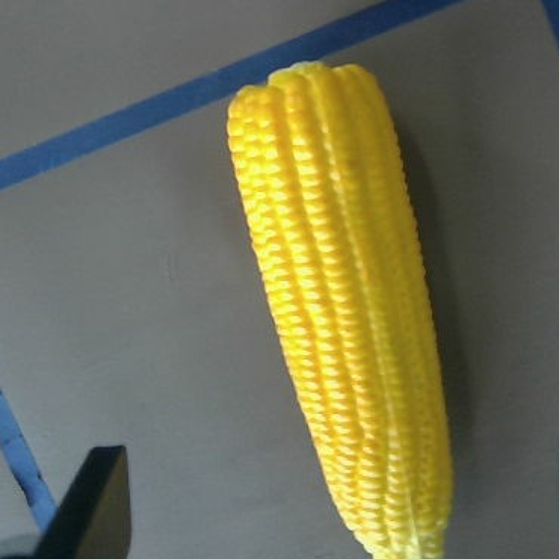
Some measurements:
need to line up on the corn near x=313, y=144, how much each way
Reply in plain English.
0 centimeters left and 7 centimeters up in the end effector's frame.
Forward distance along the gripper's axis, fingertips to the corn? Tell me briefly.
That'd be 6 centimeters.
